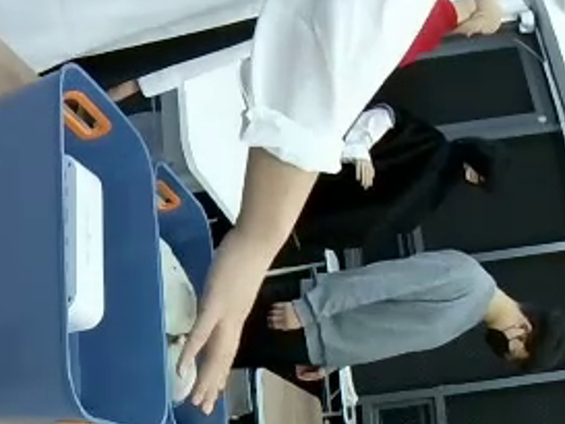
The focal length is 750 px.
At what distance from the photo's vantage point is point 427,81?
5429 mm

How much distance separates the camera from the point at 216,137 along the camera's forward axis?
1.54 m

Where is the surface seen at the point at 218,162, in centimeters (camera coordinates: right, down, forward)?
(-12.9, -10.2, 152.6)

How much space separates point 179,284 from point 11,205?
311mm

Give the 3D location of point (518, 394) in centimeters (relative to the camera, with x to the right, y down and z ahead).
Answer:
(158.5, 115.7, 471.0)

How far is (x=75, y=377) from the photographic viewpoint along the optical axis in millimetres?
652

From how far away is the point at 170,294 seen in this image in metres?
0.78

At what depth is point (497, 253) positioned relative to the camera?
498.4cm

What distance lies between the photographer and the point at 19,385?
47.1 cm

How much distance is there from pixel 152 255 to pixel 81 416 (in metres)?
0.24

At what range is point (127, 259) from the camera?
27.15 inches

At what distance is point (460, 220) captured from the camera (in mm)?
5117

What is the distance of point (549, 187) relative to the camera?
5000 mm

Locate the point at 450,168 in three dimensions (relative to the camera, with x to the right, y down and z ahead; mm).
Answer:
(706, -191, 3112)
